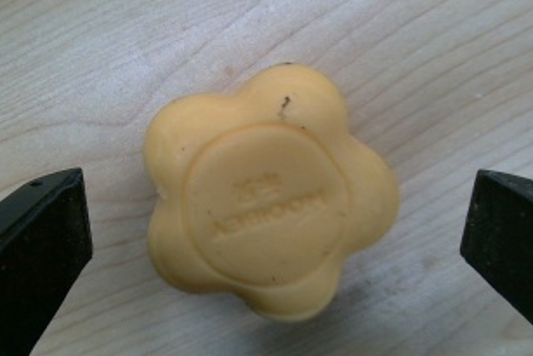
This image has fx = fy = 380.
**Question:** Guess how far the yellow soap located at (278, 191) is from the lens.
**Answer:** That's 8.7cm.

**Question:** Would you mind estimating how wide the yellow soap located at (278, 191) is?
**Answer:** Approximately 5.8cm.

